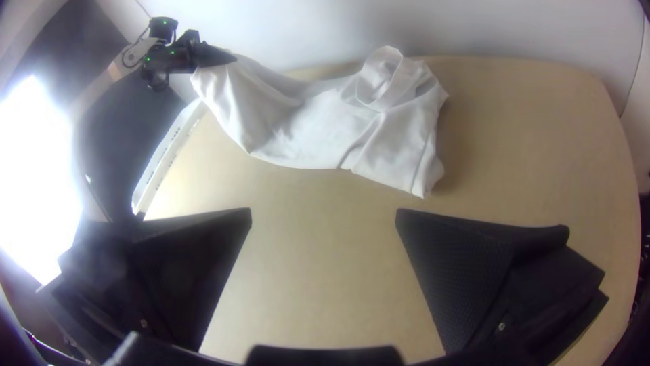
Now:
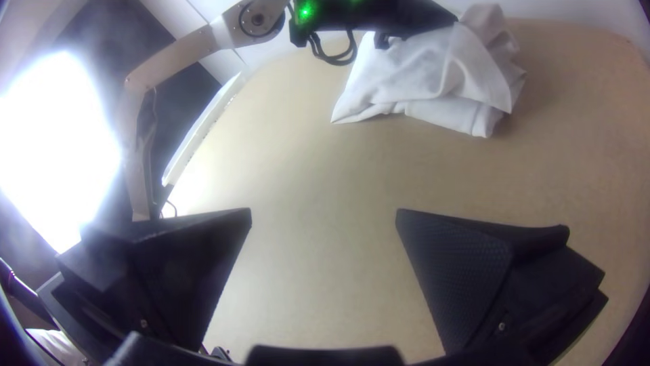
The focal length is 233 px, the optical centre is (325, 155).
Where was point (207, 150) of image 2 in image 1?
[174, 180]
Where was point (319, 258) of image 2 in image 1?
[284, 295]
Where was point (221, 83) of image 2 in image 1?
[185, 103]
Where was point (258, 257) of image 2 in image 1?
[233, 293]
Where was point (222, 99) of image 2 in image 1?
[185, 126]
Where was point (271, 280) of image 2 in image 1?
[247, 312]
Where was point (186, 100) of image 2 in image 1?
[149, 119]
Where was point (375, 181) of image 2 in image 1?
[326, 232]
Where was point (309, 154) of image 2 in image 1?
[269, 199]
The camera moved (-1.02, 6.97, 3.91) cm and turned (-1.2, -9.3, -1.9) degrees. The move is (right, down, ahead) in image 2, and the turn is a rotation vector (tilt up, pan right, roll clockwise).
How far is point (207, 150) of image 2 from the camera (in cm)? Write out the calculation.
Same point in image 1: (174, 180)
Lens distortion: too large to triangulate
Depth by eye ≈ 66.5 cm
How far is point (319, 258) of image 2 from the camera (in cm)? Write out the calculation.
Same point in image 1: (284, 295)
Lens distortion: too large to triangulate
Depth by eye ≈ 25.3 cm
